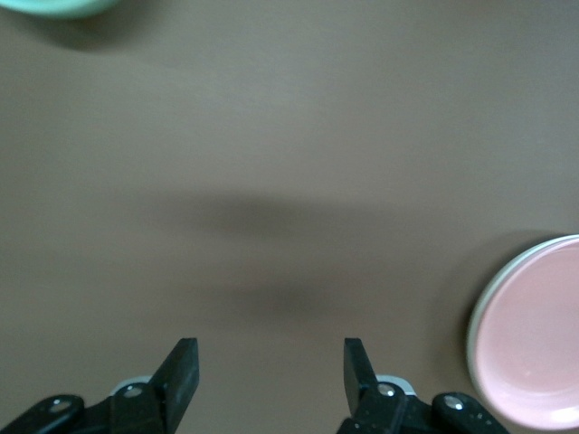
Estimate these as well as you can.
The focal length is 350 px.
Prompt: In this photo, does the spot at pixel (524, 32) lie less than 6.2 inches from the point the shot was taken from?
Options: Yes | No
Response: No

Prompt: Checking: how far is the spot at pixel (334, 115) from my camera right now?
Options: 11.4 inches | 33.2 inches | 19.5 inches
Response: 11.4 inches

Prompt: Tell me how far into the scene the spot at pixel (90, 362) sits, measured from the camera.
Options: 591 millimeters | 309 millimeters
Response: 309 millimeters

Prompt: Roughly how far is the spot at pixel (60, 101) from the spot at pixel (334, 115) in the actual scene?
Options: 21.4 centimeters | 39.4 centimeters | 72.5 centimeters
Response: 21.4 centimeters

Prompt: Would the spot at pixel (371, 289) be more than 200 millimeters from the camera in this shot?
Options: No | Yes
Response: Yes

